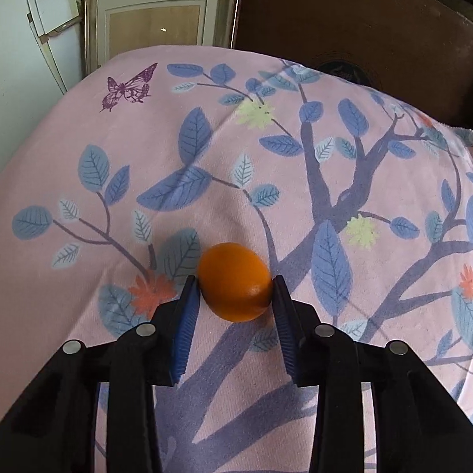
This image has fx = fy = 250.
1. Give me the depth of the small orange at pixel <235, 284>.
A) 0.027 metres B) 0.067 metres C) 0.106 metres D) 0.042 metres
C)
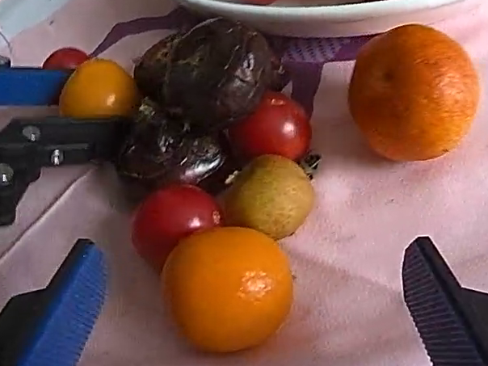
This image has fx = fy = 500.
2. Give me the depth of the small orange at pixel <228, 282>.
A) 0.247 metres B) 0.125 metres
B)
